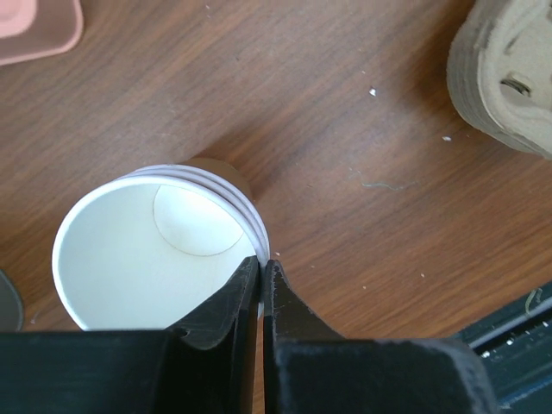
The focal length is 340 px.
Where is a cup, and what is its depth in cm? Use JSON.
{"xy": [150, 243], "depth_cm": 18.3}
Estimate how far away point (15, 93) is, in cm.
22.1
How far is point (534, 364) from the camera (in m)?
0.310
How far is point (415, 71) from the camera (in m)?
0.226
